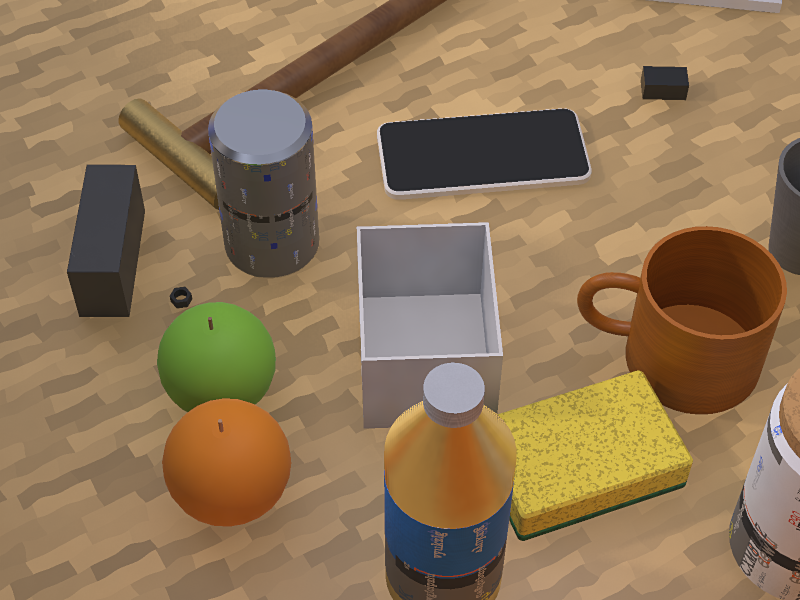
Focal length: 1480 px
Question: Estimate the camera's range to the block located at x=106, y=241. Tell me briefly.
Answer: That's 97.2 cm.

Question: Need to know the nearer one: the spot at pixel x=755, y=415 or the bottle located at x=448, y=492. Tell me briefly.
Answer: Looks like the bottle located at x=448, y=492.

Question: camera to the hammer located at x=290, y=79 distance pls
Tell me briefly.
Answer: The hammer located at x=290, y=79 sits about 110.1 cm away.

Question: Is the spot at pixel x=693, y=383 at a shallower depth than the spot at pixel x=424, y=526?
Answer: no

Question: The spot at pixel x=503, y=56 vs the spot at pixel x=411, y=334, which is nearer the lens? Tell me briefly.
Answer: The spot at pixel x=411, y=334, by the look of it.

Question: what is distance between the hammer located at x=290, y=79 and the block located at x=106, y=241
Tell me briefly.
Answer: About 21.2 cm, straight-line.

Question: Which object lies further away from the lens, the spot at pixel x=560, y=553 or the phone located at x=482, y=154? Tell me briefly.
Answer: Farther: the phone located at x=482, y=154

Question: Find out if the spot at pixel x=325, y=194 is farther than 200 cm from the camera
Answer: no

